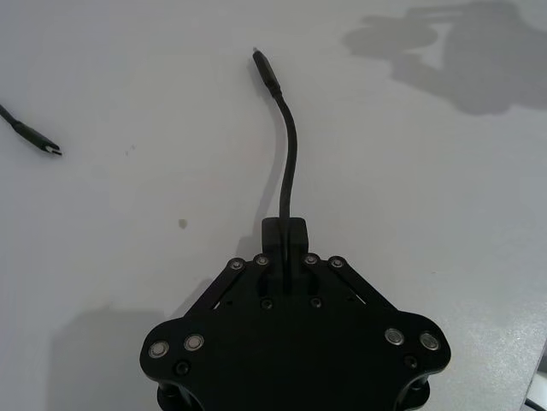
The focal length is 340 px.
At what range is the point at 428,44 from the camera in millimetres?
240

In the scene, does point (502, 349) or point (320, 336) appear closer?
point (320, 336)

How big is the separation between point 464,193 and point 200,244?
144 mm

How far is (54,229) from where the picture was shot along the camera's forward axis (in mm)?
165

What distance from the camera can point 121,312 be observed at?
14.7cm

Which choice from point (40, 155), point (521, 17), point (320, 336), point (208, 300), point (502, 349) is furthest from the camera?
point (521, 17)

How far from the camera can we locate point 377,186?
0.184 meters

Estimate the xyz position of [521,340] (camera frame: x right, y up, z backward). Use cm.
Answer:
(11.1, -6.3, -15.1)

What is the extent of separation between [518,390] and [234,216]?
0.479ft

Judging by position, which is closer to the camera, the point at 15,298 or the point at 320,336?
the point at 320,336

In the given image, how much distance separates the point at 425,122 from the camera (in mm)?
207

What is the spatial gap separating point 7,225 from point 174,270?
89mm

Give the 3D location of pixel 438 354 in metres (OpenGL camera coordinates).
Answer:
(0.047, -0.044, -0.095)

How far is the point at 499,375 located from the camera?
5.65 inches

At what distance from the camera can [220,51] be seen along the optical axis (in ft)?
0.754

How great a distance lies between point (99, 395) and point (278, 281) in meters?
0.083

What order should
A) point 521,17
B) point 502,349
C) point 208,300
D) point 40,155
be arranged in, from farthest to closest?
1. point 521,17
2. point 40,155
3. point 502,349
4. point 208,300

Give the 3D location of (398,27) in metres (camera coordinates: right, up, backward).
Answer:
(0.092, 0.128, -0.248)

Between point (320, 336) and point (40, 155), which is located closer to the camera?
point (320, 336)

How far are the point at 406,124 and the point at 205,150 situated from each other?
12.2cm

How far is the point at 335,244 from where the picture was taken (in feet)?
0.546

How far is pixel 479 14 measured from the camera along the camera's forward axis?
257mm

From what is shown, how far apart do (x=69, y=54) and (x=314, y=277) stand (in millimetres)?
219
